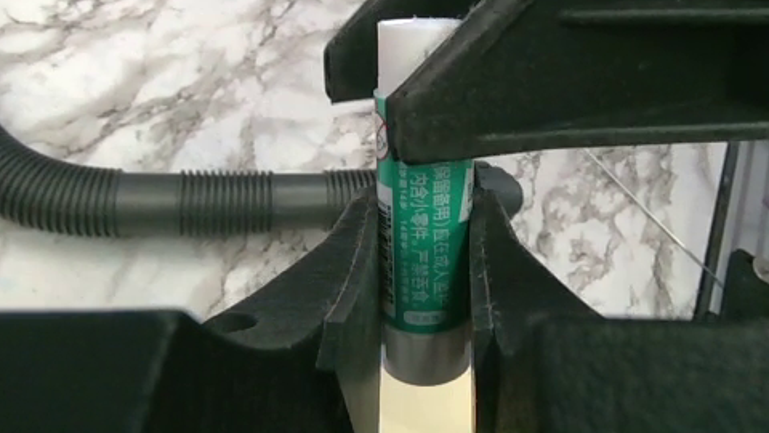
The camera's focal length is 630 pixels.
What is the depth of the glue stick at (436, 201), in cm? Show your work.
Physical size ≈ 1.8 cm
Opposite edges: (379, 203), (470, 201)
Apparent size = √((470 − 379)² + (203 − 201)²) = 91 px
Depth = focal length × physical size / apparent size = 630 × 1.8 / 91 = 12.5 cm
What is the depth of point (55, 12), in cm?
51.4
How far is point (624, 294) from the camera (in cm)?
56.8
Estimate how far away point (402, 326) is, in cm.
9.7
